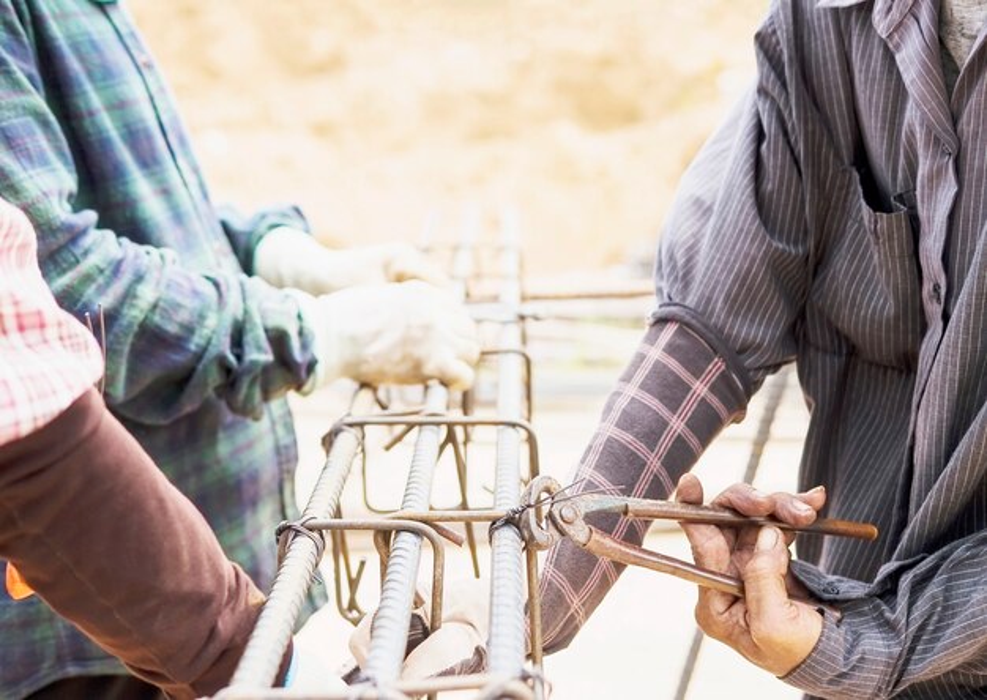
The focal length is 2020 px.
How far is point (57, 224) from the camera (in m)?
1.634
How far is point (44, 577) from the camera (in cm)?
124.3
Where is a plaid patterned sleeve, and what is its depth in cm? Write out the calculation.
Location: (639, 457)
Edge pixels: (547, 650), (702, 335)
Apparent size = √((702 - 547)² + (650 - 335)²) = 351 px
True size ≈ 28.6 cm
Distance = focal length · true size / apparent size = 2020 · 28.6 / 351 = 164.6 cm
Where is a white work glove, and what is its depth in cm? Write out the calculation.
Location: (336, 264)
Edge pixels: (254, 259), (446, 278)
Apparent size = √((446 - 254)² + (278 - 259)²) = 193 px
True size ≈ 19.1 cm
Distance = focal length · true size / apparent size = 2020 · 19.1 / 193 = 199.9 cm
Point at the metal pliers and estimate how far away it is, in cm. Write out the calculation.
Location: (574, 527)
Edge pixels: (521, 517), (874, 536)
Apparent size = √((874 - 521)² + (536 - 517)²) = 354 px
True size ≈ 24.9 cm
Distance = focal length · true size / apparent size = 2020 · 24.9 / 354 = 142.1 cm
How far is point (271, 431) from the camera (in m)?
1.931
